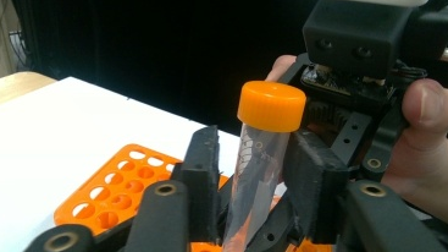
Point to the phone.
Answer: phone not visible
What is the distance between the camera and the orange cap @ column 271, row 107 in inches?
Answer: roughly 3 inches
